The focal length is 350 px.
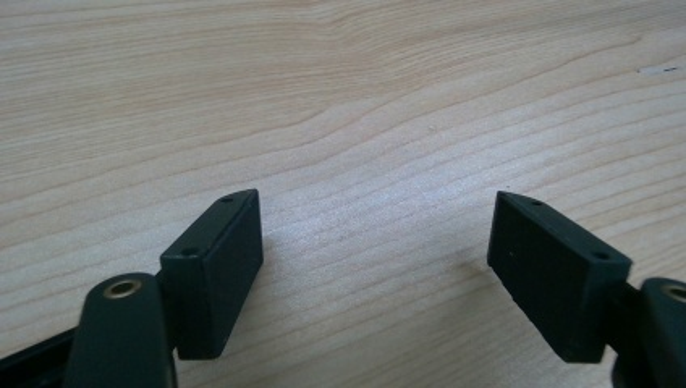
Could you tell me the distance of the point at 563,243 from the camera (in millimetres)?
69

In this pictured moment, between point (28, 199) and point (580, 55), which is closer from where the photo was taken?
point (28, 199)

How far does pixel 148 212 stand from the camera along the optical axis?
114 millimetres

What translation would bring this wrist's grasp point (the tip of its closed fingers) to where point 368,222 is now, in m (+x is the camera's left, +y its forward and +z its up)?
(0.001, 0.004, -0.002)

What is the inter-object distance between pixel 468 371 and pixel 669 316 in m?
0.056

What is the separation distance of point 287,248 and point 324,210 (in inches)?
0.69

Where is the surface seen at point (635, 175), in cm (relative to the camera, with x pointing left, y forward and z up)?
(-11.0, 13.1, 0.7)

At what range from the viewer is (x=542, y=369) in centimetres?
9.8

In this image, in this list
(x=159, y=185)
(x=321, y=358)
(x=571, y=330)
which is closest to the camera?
(x=571, y=330)

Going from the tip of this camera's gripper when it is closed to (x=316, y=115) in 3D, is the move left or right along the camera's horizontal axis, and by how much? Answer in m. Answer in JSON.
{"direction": "left", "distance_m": 0.020}

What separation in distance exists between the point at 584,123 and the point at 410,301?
0.105 meters

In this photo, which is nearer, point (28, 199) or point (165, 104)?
point (28, 199)

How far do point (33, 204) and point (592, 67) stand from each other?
22.5 centimetres

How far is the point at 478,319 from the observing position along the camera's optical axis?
105mm

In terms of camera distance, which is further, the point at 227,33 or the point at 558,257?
the point at 227,33

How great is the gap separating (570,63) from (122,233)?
19.2cm

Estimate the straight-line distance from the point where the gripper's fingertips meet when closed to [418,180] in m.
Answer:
0.025

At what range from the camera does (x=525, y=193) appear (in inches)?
4.95

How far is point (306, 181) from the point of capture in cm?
12.3

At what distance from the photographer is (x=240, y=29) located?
154 millimetres

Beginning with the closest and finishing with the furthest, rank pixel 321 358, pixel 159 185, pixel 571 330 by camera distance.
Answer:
pixel 571 330 < pixel 321 358 < pixel 159 185

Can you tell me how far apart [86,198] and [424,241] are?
11.3 centimetres

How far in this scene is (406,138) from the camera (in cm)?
13.3

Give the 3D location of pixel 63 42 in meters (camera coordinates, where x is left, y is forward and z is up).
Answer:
(0.116, 0.144, 0.063)

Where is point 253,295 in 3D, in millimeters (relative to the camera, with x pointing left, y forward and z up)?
(27, 105, -30)

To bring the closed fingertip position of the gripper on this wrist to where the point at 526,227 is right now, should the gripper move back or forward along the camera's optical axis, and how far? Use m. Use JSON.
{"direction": "back", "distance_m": 0.034}

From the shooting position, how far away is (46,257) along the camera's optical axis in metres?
0.106
